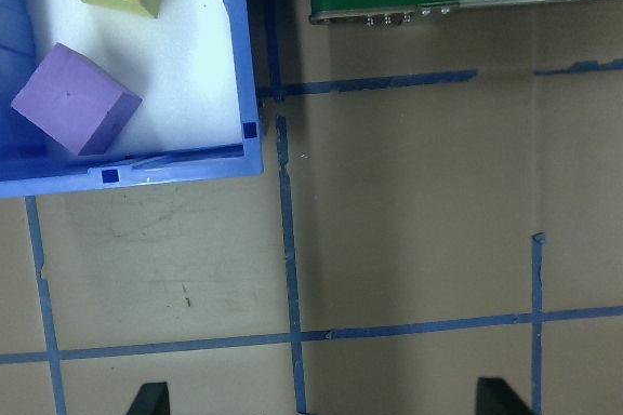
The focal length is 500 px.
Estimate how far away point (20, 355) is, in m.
0.496
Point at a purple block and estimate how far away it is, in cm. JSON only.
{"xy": [71, 98], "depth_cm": 36.5}
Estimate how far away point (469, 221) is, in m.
0.476
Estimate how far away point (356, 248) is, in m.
0.480
